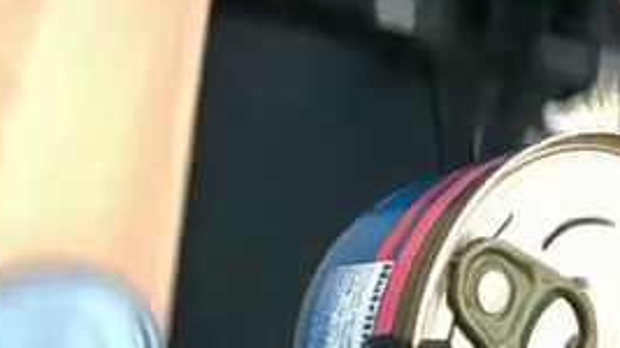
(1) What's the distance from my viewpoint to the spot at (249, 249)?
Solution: In camera coordinates, the spot at (249, 249) has a depth of 43.7 centimetres.
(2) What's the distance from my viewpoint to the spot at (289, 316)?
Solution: In camera coordinates, the spot at (289, 316) has a depth of 41.5 centimetres.
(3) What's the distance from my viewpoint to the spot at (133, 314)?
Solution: In camera coordinates, the spot at (133, 314) has a depth of 31.5 centimetres.
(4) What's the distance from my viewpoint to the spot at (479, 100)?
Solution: In camera coordinates, the spot at (479, 100) has a depth of 29.6 centimetres.
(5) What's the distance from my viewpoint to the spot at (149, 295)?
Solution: In camera coordinates, the spot at (149, 295) has a depth of 35.5 centimetres.
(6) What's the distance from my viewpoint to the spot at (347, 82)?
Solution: In camera coordinates, the spot at (347, 82) has a depth of 53.7 centimetres.
